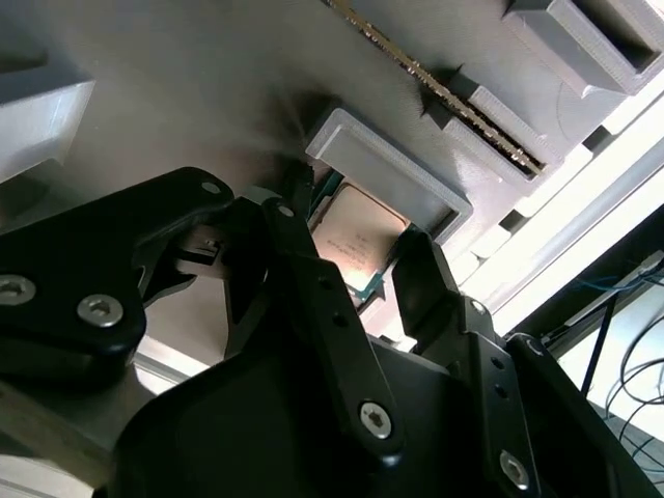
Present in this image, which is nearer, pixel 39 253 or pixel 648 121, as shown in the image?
pixel 39 253

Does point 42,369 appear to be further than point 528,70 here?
No

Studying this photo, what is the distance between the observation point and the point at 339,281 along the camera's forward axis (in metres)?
0.09

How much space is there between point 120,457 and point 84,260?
3.6cm

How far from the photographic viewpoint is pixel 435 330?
0.12 metres

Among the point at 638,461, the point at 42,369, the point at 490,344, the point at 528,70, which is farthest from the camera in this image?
the point at 638,461

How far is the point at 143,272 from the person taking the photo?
0.09 m

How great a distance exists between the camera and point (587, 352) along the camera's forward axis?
1131 millimetres

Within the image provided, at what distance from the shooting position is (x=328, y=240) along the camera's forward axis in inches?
5.98

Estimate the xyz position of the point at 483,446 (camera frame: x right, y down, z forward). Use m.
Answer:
(0.027, 0.035, 0.071)

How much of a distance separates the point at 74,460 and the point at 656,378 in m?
1.56

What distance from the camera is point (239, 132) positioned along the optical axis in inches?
5.44

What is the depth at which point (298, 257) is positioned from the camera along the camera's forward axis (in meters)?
0.10

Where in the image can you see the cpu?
(358, 233)

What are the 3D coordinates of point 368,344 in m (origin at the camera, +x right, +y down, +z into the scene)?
(0.007, 0.019, 0.080)

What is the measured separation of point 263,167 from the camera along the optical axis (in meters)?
0.14

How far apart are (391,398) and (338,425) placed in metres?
0.01

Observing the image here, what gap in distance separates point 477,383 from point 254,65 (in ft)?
0.36
